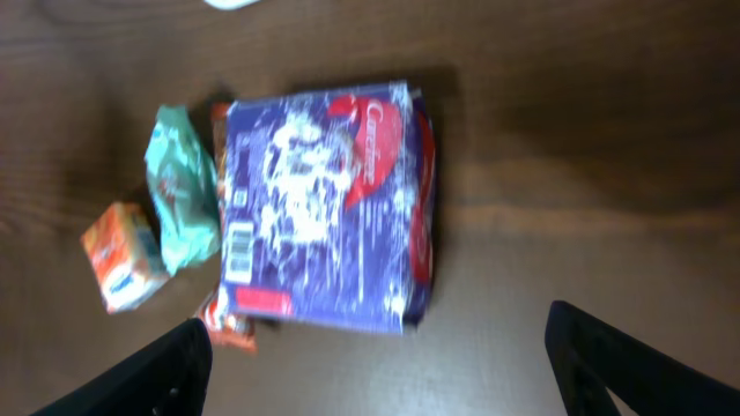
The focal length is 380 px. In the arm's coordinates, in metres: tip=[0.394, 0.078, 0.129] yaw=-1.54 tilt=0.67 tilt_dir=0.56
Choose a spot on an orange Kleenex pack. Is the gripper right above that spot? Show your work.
Orange Kleenex pack: at (119, 243)
Going straight down, the gripper lands at: (453, 295)
Offset right in the picture ≈ -0.248 m
Offset up in the picture ≈ 0.031 m
Picture right, in the arm's axes = (cos(yaw), sin(yaw)) = (cos(-1.54), sin(-1.54)) = (0.031, -1.000)
Picture up, in the arm's axes = (-sin(yaw), cos(yaw)) = (1.000, 0.031)
Move = offset right × picture right + offset up × picture up = -0.248 × (0.031, -1.000) + 0.031 × (1.000, 0.031) = (0.023, 0.249) m
New position = tip + move = (0.394, 0.078) + (0.023, 0.249) = (0.417, 0.327) m
Length of the move = √(0.023² + 0.249²) = 0.250 m
Lined up (within 0.02 m)? 0.250 ≥ 0.02, so no
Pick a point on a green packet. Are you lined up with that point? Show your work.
Green packet: at (180, 169)
Going straight down, the gripper lands at: (453, 295)
Offset right in the picture ≈ -0.185 m
Offset up in the picture ≈ 0.083 m
Picture right, in the arm's axes = (cos(yaw), sin(yaw)) = (cos(-1.54), sin(-1.54)) = (0.031, -1.000)
Picture up, in the arm's axes = (-sin(yaw), cos(yaw)) = (1.000, 0.031)
Move = offset right × picture right + offset up × picture up = -0.185 × (0.031, -1.000) + 0.083 × (1.000, 0.031) = (0.077, 0.188) m
New position = tip + move = (0.394, 0.078) + (0.077, 0.188) = (0.471, 0.266) m
Length of the move = √(0.077² + 0.188²) = 0.203 m
Lined up (within 0.02 m)? 0.203 ≥ 0.02, so no
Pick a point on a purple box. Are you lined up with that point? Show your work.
Purple box: at (330, 180)
Going straight down, the gripper lands at: (453, 295)
Offset right in the picture ≈ -0.048 m
Offset up in the picture ≈ 0.060 m
Picture right, in the arm's axes = (cos(yaw), sin(yaw)) = (cos(-1.54), sin(-1.54)) = (0.031, -1.000)
Picture up, in the arm's axes = (-sin(yaw), cos(yaw)) = (1.000, 0.031)
Move = offset right × picture right + offset up × picture up = -0.048 × (0.031, -1.000) + 0.060 × (1.000, 0.031) = (0.059, 0.050) m
New position = tip + move = (0.394, 0.078) + (0.059, 0.050) = (0.453, 0.128) m
Length of the move = √(0.059² + 0.050²) = 0.077 m
Lined up (within 0.02 m)? 0.077 ≥ 0.02, so no
